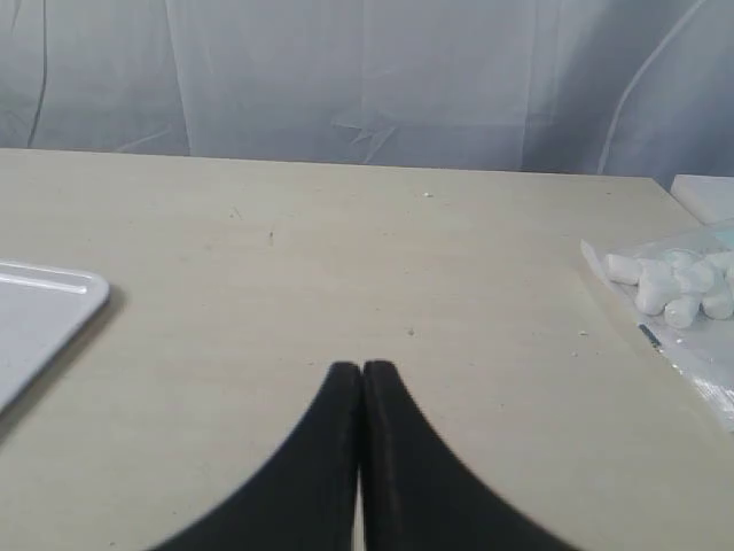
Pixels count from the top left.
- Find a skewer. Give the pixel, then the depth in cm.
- I'd need a view that shows the skewer, and this one doesn't.
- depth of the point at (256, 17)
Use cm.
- 70.7 centimetres
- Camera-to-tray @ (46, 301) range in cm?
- 42.9 centimetres
